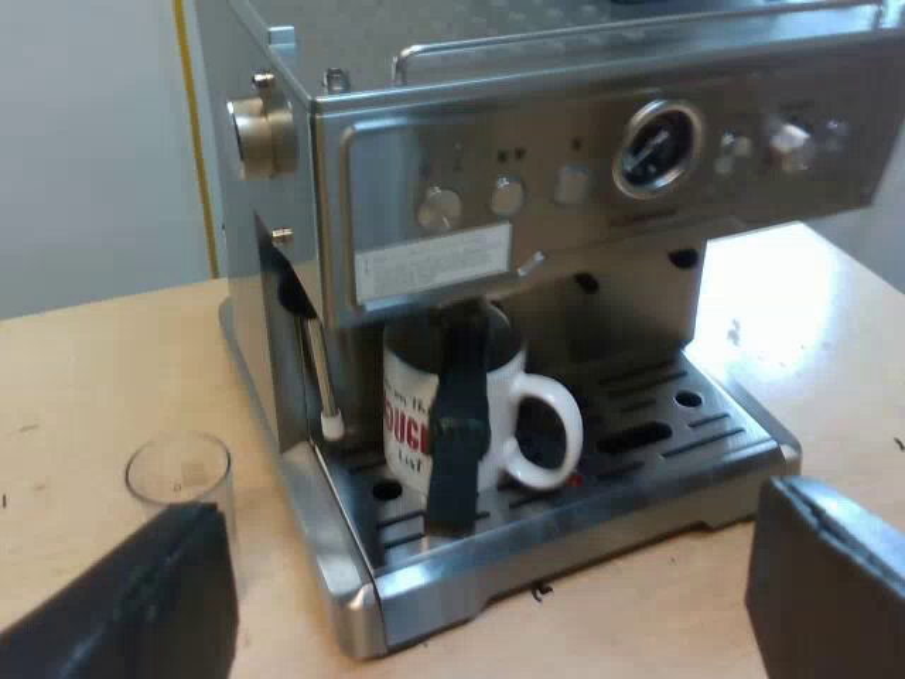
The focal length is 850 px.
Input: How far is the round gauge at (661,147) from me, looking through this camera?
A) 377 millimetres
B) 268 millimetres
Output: A
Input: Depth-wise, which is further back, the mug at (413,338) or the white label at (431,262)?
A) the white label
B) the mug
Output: B
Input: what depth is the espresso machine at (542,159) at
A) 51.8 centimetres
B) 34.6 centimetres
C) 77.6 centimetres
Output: B
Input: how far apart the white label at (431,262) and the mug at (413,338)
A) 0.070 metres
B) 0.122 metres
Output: B
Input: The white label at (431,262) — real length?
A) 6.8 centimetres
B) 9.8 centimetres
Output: A
